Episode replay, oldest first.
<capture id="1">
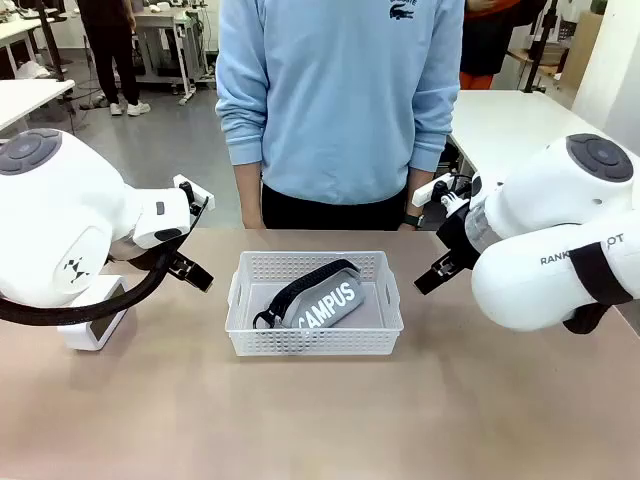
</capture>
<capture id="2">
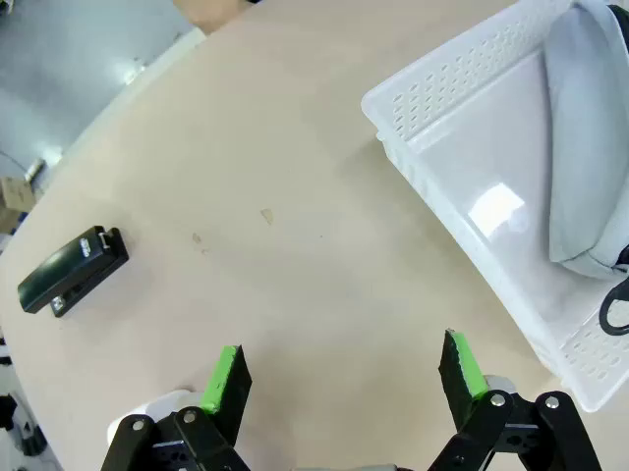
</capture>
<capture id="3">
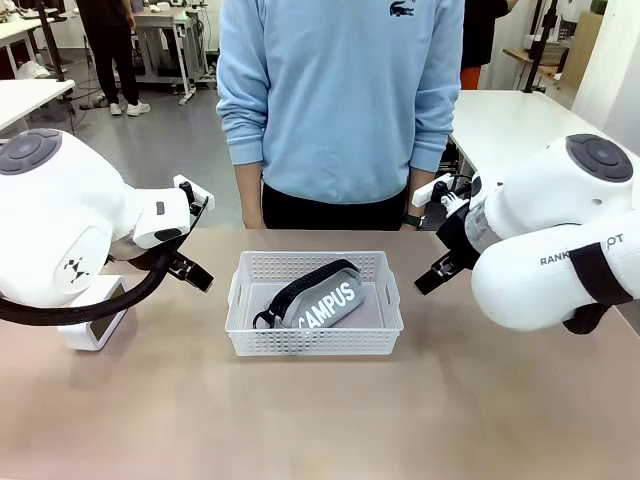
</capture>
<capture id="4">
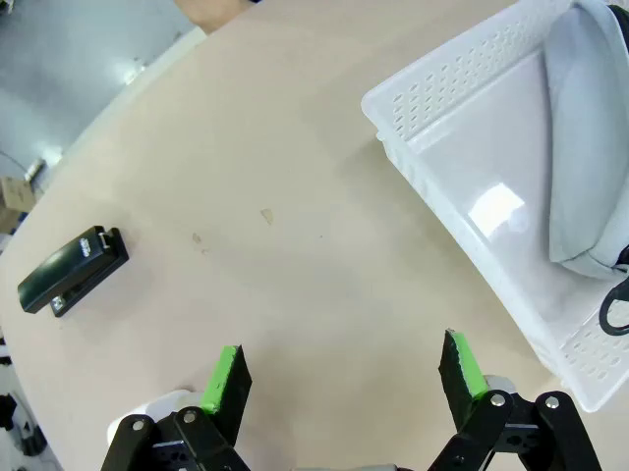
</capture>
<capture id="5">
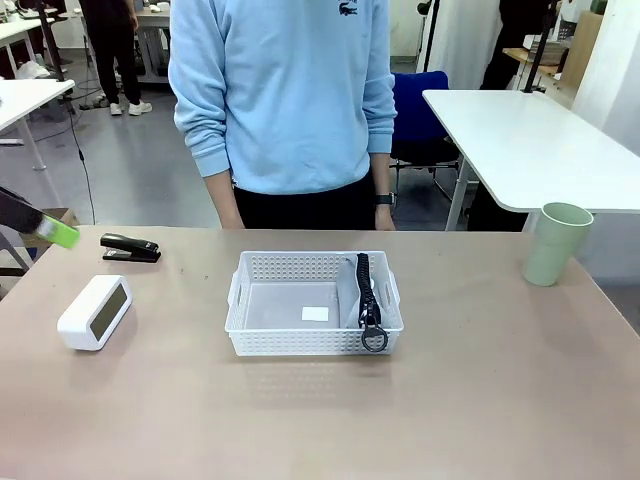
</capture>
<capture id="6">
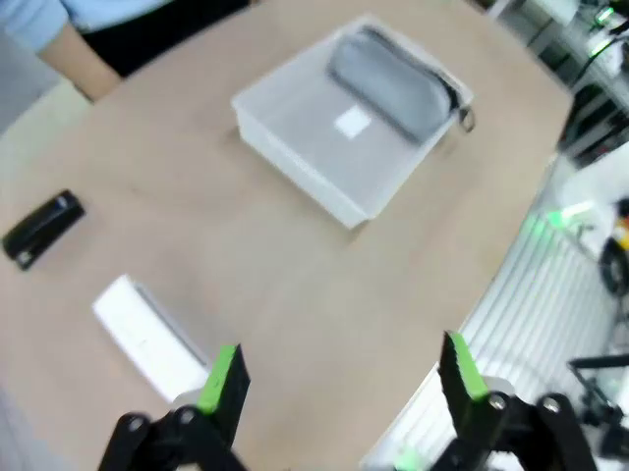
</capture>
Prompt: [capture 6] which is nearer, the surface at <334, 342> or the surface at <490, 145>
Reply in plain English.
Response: Of the surface at <334, 342> and the surface at <490, 145>, the shallower in depth is the surface at <334, 342>.

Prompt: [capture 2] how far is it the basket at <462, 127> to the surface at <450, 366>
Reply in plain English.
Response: As the crow flies, the basket at <462, 127> to the surface at <450, 366> is 18.7 cm.

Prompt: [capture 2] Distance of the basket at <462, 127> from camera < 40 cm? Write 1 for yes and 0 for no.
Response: 1

